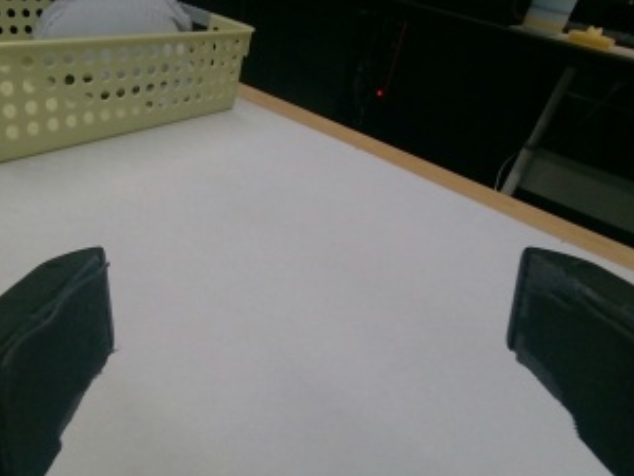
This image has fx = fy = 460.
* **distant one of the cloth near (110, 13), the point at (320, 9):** The point at (320, 9).
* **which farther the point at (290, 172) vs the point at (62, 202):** The point at (290, 172).
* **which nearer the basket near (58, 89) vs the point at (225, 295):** The point at (225, 295).
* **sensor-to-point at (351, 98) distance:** 183.1cm.
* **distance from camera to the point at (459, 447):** 20.4cm.
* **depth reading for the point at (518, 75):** 161.1cm.
